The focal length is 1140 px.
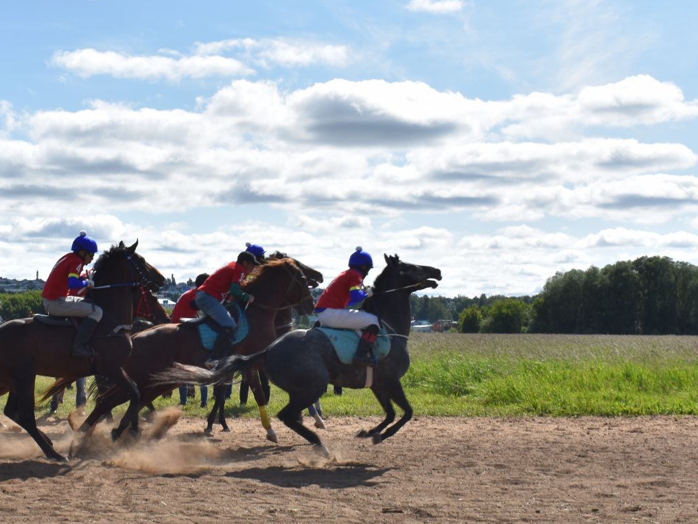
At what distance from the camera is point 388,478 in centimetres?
1122

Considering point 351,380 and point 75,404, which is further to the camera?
point 75,404

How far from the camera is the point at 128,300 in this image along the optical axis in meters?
12.8

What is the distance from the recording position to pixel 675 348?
36.4m

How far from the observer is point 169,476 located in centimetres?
1108

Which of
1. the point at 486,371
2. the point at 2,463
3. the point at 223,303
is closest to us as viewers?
the point at 2,463

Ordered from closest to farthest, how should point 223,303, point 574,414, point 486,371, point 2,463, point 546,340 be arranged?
point 2,463 → point 223,303 → point 574,414 → point 486,371 → point 546,340

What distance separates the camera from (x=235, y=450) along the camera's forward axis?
44.4ft

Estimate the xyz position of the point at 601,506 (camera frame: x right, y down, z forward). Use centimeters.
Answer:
(205, 200, 963)

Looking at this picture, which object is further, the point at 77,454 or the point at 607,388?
the point at 607,388

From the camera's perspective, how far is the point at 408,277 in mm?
13830

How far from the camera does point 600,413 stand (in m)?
18.7

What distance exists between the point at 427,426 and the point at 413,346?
29190 mm

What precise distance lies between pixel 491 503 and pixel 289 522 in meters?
1.92

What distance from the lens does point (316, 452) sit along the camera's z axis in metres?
13.0

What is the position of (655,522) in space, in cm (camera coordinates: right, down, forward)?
(230, 197, 892)

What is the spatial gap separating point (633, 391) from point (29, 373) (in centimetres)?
1251

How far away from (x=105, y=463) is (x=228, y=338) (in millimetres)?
2600

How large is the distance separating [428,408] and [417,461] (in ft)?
23.5

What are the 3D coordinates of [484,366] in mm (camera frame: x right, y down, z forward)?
(2799, 2180, 24303)

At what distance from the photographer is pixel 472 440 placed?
48.0 ft

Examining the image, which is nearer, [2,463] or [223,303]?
[2,463]

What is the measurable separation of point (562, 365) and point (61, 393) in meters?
12.5
